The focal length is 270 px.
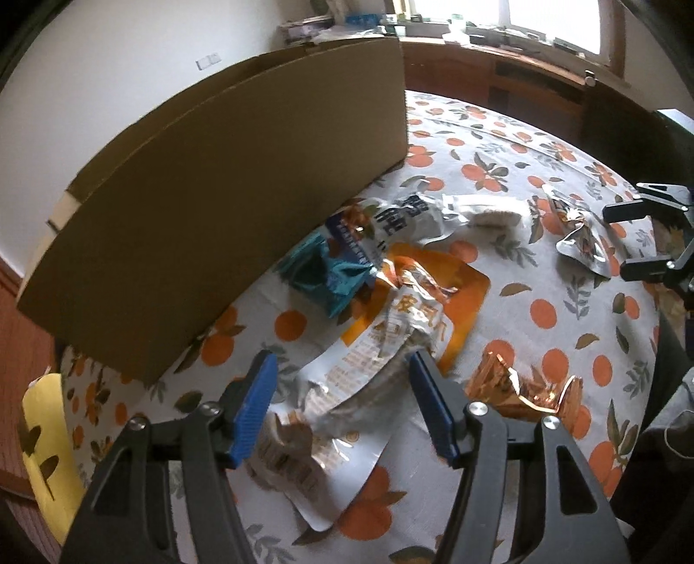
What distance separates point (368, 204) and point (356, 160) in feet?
0.12

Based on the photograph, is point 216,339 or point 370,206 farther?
point 370,206

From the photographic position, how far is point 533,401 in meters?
0.09

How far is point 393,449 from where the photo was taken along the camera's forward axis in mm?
113

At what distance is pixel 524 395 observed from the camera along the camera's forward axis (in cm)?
9.7

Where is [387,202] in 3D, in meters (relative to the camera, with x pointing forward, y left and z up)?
(0.188, -0.032, 0.063)

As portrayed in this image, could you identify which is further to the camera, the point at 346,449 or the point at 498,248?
the point at 498,248

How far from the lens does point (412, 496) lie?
0.319ft

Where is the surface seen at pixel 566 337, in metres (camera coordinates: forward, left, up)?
(0.120, -0.137, -0.030)

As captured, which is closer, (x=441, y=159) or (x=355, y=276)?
(x=355, y=276)

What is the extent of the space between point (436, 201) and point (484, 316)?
0.08m

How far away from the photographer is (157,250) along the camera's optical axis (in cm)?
11.3

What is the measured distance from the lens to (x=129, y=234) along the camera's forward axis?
0.311 feet

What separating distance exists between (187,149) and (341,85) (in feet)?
0.34

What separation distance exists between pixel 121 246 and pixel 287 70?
0.402 feet

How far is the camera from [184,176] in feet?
0.34

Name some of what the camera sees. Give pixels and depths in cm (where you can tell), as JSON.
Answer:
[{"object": "cardboard box", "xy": [226, 195], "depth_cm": 12.8}, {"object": "orange-and-white snack bag", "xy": [390, 347], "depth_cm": 12.1}, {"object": "orange-patterned tablecloth", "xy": [541, 269], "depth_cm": 14.7}, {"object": "blown-out window", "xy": [554, 21]}]

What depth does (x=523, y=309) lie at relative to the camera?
0.14 metres
